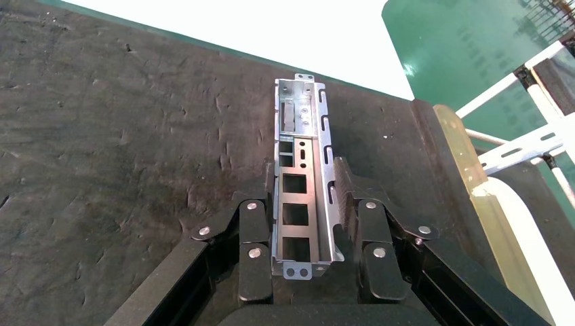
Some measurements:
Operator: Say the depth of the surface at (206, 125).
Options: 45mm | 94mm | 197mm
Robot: 197mm
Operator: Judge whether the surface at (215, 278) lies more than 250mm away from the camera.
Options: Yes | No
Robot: No
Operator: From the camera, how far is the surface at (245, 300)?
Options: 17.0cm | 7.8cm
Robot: 7.8cm
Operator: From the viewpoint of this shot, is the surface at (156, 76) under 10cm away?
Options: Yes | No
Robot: No
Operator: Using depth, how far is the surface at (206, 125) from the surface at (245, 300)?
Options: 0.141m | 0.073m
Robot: 0.141m
